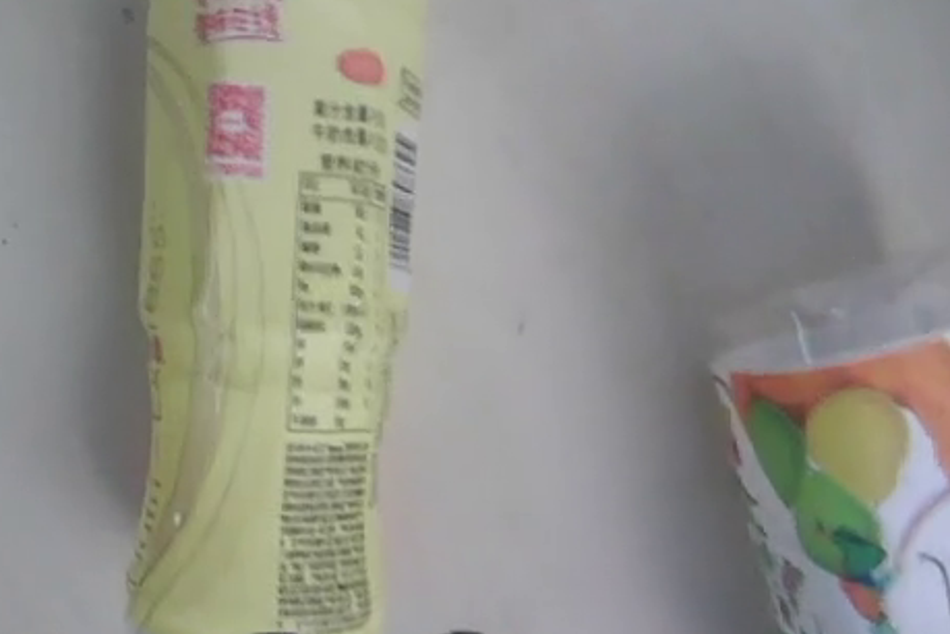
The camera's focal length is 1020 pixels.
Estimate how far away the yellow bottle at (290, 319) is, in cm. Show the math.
Actual span ~ 5.9 cm
Endpoints: (142, 314), (402, 323)
Apparent span = sqrt((402 - 142)**2 + (323 - 314)**2) = 260 px
Depth = focal length * actual span / apparent span = 1020 * 5.9 / 260 = 23.1 cm
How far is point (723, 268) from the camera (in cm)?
27.4
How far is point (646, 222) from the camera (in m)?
0.274
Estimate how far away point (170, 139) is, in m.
0.222
